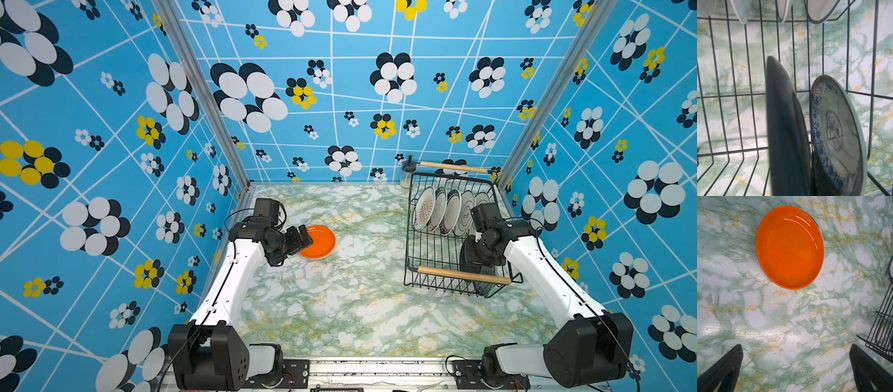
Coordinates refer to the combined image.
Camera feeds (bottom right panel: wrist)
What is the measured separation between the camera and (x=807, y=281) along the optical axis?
25.2 cm

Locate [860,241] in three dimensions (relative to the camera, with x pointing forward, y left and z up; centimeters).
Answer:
(33.1, -20.0, 15.2)

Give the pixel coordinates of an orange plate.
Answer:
[789,246]

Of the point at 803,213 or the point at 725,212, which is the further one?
the point at 803,213

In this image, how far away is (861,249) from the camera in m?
0.340

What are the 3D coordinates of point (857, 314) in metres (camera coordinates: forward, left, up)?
(0.388, -0.219, -0.065)

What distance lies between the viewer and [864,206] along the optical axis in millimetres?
314

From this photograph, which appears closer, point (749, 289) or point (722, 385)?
point (722, 385)

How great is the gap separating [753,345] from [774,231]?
23.8cm

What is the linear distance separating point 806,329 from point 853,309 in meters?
0.183

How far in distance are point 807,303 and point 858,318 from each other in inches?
8.82

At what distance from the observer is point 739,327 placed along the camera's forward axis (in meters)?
0.231

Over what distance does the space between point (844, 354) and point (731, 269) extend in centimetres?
42.8

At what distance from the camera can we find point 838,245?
11.85 inches

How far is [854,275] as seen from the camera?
34.6cm

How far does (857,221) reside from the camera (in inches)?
12.31

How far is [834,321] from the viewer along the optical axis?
345 mm

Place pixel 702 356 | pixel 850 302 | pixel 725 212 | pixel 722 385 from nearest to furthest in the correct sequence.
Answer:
pixel 722 385 < pixel 725 212 < pixel 702 356 < pixel 850 302
